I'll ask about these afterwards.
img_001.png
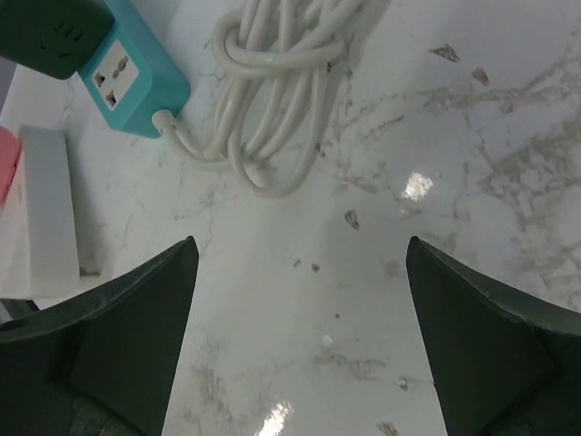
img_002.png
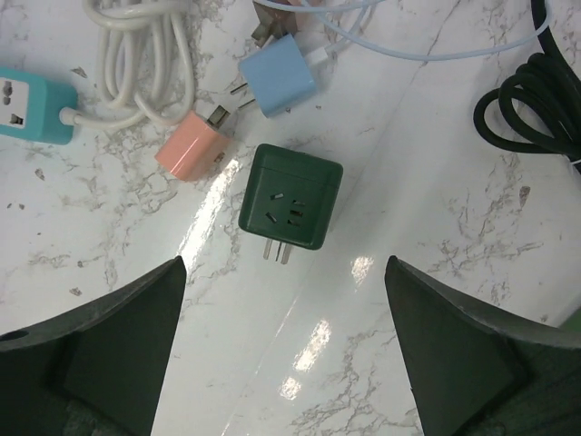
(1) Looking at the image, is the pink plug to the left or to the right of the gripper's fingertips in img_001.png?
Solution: left
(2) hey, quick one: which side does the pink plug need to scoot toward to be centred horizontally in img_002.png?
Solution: right
